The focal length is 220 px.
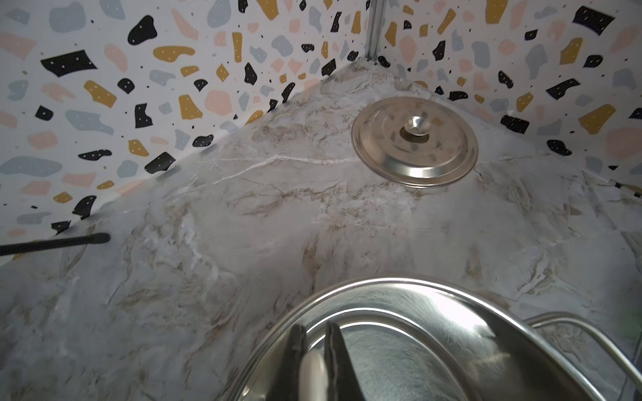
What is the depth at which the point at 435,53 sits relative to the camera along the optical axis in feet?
1.881

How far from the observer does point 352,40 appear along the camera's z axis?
62.6 centimetres

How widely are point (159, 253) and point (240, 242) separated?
0.441ft

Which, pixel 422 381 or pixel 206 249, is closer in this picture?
pixel 422 381

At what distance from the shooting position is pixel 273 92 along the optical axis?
0.555 m

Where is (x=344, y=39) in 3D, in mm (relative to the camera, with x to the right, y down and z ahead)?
(74, -425, 605)

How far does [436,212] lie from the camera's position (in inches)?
15.66

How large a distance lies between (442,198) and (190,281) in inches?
17.66

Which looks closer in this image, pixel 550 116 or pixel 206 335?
pixel 206 335

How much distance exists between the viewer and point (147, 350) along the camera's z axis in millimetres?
306

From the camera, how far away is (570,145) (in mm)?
485

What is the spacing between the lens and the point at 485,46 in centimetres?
49.6

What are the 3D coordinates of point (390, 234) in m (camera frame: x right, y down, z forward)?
(0.123, 0.041, 0.379)

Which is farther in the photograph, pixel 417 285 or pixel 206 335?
pixel 206 335

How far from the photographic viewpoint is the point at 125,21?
32.7cm

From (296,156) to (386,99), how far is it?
272 mm

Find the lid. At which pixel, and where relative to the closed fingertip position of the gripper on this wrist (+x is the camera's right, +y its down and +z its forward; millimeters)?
(383, 145), offset (136, -171, 370)

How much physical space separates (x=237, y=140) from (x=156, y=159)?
16.5cm

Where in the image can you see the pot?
[416, 302]
